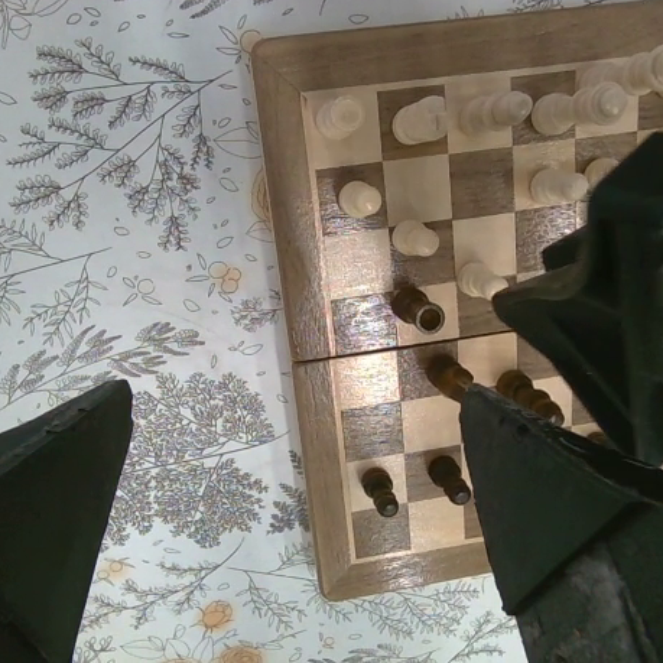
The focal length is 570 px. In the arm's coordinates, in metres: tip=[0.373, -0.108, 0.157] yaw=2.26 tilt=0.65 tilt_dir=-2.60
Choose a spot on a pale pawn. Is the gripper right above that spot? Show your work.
Pale pawn: pixel (415, 240)
Spot straight below the gripper: (263, 297)
Error right in the picture ≈ 0.064 m
Error up in the picture ≈ 0.032 m
Picture right, in the arm's axes = (cos(yaw), sin(yaw)) = (cos(2.26), sin(2.26)) = (-0.636, 0.772)
Picture up, in the arm's axes = (-sin(yaw), cos(yaw)) = (-0.772, -0.636)
Move = error right × picture right + error up × picture up = 0.064 × (-0.636, 0.772) + 0.032 × (-0.772, -0.636) = (-0.065, 0.029) m
Target = tip + move = (0.373, -0.108) + (-0.065, 0.029) = (0.308, -0.079) m
Length of the move = √((-0.065)² + 0.029²) = 0.071 m
Lined up (within 0.02 m)? 0.071 ≥ 0.02, so no
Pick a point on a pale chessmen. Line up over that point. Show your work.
Pale chessmen: pixel (491, 113)
Spot straight below the gripper: (263, 297)
Error right in the picture ≈ 0.088 m
Error up in the picture ≈ 0.084 m
Picture right, in the arm's axes = (cos(yaw), sin(yaw)) = (cos(2.26), sin(2.26)) = (-0.636, 0.772)
Picture up, in the arm's axes = (-sin(yaw), cos(yaw)) = (-0.772, -0.636)
Move = error right × picture right + error up × picture up = 0.088 × (-0.636, 0.772) + 0.084 × (-0.772, -0.636) = (-0.121, 0.015) m
Target = tip + move = (0.373, -0.108) + (-0.121, 0.015) = (0.252, -0.093) m
Length of the move = √((-0.121)² + 0.015²) = 0.122 m
Lined up to begin with (within 0.02 m)? 0.122 ≥ 0.02, so no
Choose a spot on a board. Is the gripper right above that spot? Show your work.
Board: pixel (370, 409)
Spot straight below the gripper: (263, 297)
Error right in the picture ≈ 0.053 m
Error up in the picture ≈ -0.052 m
Picture right, in the arm's axes = (cos(yaw), sin(yaw)) = (cos(2.26), sin(2.26)) = (-0.636, 0.772)
Picture up, in the arm's axes = (-sin(yaw), cos(yaw)) = (-0.772, -0.636)
Move = error right × picture right + error up × picture up = 0.053 × (-0.636, 0.772) + (-0.052) × (-0.772, -0.636) = (0.006, 0.074) m
Target = tip + move = (0.373, -0.108) + (0.006, 0.074) = (0.379, -0.034) m
Length of the move = √(0.006² + 0.074²) = 0.074 m
Lined up (within 0.02 m)? 0.074 ≥ 0.02, so no
